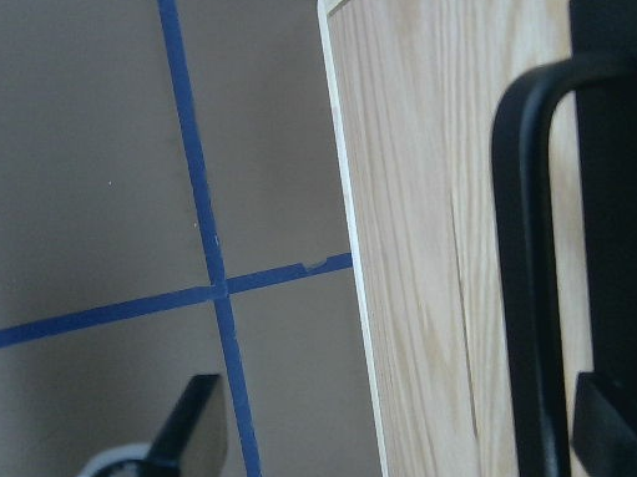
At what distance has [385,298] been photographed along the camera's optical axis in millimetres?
334

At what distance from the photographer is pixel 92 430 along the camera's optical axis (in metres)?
0.35

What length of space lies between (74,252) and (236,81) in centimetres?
13.4

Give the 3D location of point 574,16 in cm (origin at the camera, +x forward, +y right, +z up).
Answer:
(15.3, 6.8, 5.9)

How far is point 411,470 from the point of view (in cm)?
34.5

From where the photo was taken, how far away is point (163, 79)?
337 millimetres

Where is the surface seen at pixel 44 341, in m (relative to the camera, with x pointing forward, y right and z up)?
(0.334, -0.152, -0.058)

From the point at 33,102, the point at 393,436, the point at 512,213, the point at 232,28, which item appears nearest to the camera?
the point at 512,213

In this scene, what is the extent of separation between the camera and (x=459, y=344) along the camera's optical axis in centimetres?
25.9

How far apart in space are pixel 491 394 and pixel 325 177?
7.11 inches

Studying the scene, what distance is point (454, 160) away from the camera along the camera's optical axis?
0.23 metres

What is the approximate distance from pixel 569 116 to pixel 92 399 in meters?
0.30

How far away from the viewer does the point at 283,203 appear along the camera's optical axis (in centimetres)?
36.4

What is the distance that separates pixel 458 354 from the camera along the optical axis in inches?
10.28

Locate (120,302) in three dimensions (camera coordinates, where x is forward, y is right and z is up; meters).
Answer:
(0.343, -0.114, -0.037)

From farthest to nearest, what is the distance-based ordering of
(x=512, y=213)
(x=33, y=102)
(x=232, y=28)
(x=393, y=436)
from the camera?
1. (x=393, y=436)
2. (x=232, y=28)
3. (x=33, y=102)
4. (x=512, y=213)

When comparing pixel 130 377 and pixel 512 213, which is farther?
pixel 130 377

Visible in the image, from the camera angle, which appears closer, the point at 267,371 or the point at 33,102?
the point at 33,102

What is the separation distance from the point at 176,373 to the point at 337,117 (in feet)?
0.60

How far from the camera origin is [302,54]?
1.171 feet

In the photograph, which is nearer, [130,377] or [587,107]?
[587,107]

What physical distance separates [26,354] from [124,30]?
187 millimetres

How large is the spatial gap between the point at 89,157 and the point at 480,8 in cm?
22.8
